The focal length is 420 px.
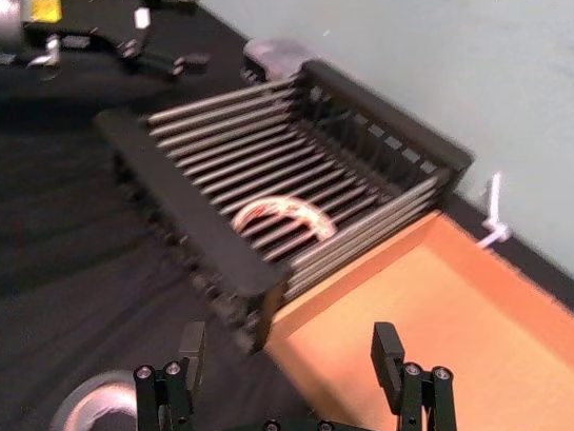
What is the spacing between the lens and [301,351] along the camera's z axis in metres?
0.309

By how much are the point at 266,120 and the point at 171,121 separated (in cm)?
12.1

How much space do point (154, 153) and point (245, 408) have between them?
0.637 feet

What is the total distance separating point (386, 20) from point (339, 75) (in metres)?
0.110

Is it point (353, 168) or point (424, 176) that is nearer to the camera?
point (424, 176)

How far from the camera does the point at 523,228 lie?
0.444 m

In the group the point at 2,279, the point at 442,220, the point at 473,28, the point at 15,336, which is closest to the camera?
the point at 15,336

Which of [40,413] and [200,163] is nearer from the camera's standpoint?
[40,413]

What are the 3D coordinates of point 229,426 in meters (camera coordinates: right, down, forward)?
(-0.037, 0.135, 0.265)

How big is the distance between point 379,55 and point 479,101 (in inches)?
5.65

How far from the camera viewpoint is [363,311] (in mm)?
342

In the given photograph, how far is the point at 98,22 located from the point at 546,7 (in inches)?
15.42

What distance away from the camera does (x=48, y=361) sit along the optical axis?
275 mm

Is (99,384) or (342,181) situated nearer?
(99,384)

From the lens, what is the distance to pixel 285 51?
0.572 metres

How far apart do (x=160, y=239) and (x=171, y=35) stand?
0.453 metres

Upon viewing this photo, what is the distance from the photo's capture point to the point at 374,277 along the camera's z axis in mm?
369

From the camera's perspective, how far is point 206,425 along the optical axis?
0.864 feet

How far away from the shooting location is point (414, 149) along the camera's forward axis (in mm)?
393

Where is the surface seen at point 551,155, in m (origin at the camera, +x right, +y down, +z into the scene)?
(0.254, -0.058, 0.401)

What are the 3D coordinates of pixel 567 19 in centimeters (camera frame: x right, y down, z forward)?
(23.8, -16.7, 35.5)

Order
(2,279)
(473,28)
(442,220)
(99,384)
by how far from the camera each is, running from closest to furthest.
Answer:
(99,384), (2,279), (442,220), (473,28)

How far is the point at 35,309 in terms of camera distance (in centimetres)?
29.9
